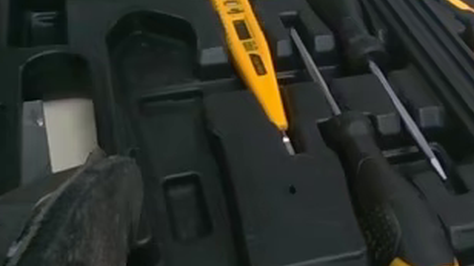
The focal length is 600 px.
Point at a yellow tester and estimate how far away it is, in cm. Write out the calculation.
Pixel: (247, 40)
Opposite edges: (233, 64), (269, 51)
Span in pixels = sqrt((269 - 233)**2 + (64 - 51)**2) = 38 px
Physical span ~ 1.8 cm
Distance from the camera = focal length * physical span / span in pixels = 600 * 1.8 / 38 = 28.4 cm
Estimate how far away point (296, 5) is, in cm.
30.6
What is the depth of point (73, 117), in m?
0.25
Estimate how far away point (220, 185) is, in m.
0.23
